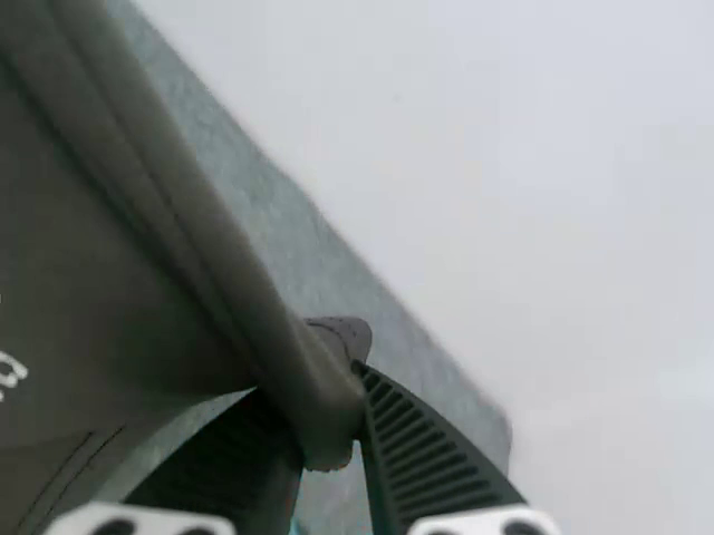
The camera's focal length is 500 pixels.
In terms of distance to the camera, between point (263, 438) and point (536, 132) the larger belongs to point (536, 132).
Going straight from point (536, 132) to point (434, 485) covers 16 in.
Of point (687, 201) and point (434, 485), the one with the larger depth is point (687, 201).
